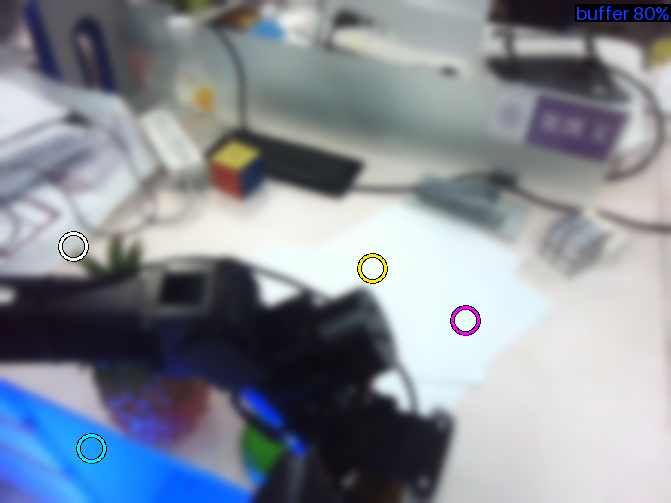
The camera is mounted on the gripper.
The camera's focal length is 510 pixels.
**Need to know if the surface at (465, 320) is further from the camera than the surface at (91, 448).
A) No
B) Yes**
A

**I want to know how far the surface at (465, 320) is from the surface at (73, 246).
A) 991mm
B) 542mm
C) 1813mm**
B

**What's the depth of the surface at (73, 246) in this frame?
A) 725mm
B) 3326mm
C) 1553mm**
A

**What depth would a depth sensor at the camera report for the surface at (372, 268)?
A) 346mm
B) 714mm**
B

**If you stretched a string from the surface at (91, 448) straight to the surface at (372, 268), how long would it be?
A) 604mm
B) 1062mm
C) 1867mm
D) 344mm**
A

